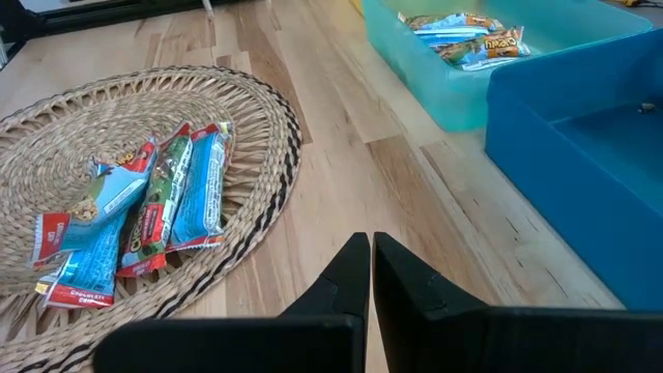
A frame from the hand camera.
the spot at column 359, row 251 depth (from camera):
0.091 m
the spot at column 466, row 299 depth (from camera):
0.065 m
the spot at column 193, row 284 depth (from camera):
0.230 m
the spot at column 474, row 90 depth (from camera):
0.285 m
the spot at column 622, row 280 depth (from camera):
0.192 m
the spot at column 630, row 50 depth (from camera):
0.278 m
